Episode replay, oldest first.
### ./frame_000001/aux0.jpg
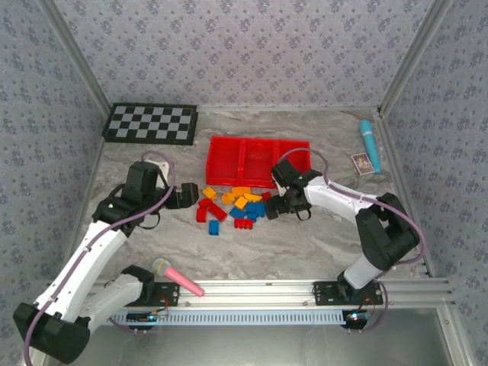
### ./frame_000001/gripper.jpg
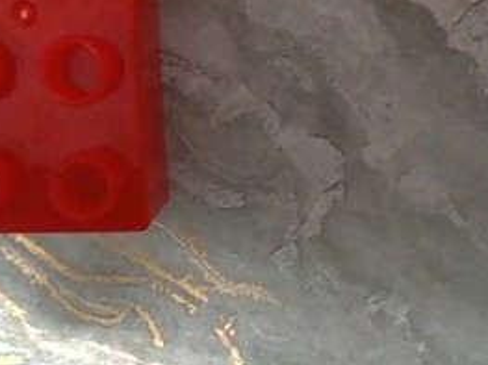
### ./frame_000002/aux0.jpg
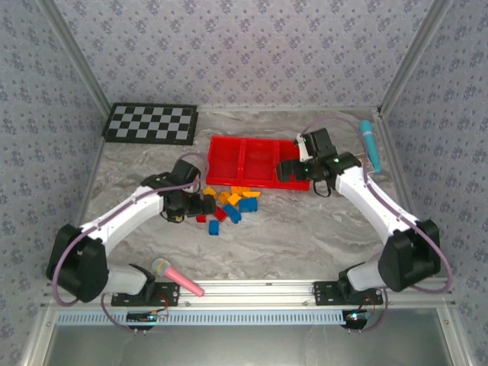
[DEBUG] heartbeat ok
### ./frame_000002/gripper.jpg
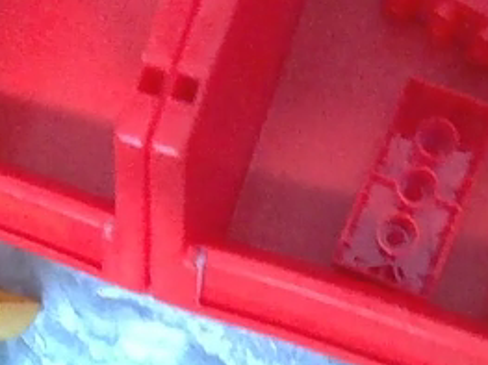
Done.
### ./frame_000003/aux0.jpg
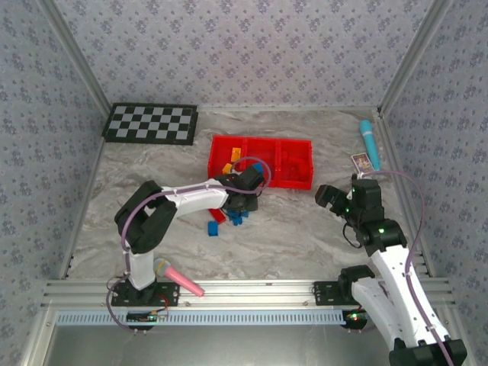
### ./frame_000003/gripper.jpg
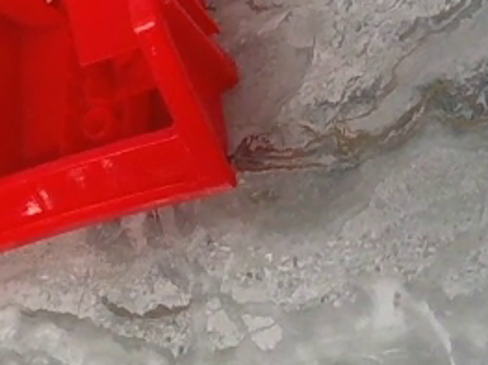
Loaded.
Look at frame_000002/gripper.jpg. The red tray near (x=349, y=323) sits 0.204 m from the camera.
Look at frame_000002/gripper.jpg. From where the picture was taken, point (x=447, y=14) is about 0.225 m away.
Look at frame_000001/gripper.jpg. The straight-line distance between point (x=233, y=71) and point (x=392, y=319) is 0.051 m.
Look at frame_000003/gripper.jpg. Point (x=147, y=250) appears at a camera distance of 0.295 m.
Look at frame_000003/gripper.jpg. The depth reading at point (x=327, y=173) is 0.275 m.
